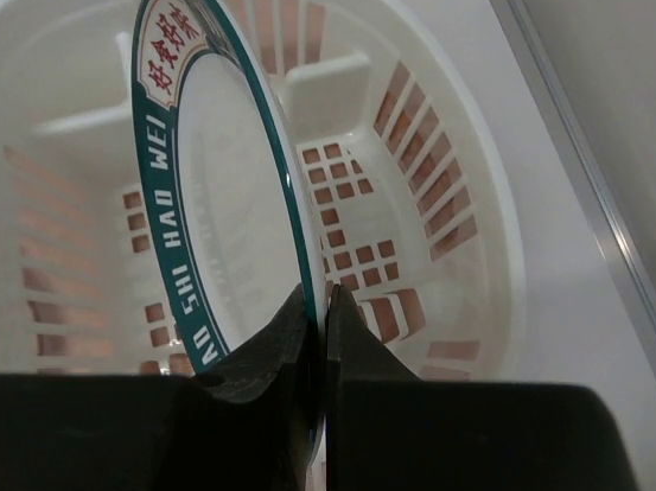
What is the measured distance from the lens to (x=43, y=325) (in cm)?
30.7

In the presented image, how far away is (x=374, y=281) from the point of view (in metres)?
0.431

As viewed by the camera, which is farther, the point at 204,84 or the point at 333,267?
the point at 333,267

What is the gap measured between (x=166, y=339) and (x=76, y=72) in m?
0.228

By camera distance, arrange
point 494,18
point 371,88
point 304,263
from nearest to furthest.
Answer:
point 304,263
point 371,88
point 494,18

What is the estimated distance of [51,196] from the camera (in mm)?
359

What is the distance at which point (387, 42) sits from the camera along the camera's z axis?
0.346m

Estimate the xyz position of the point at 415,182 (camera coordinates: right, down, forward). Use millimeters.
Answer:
(78, -56, 411)

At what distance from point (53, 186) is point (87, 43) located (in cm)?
11.4

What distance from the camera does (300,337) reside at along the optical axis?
0.099 metres

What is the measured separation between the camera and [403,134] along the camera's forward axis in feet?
1.296

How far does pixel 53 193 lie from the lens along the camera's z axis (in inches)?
14.34

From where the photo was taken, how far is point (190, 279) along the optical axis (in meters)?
0.260

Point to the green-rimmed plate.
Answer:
(224, 192)

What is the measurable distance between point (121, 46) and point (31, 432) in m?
0.404

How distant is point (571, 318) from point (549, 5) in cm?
36.5

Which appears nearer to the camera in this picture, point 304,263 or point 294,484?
point 294,484

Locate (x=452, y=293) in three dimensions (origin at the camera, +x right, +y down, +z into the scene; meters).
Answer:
(0.100, 0.038, 0.371)
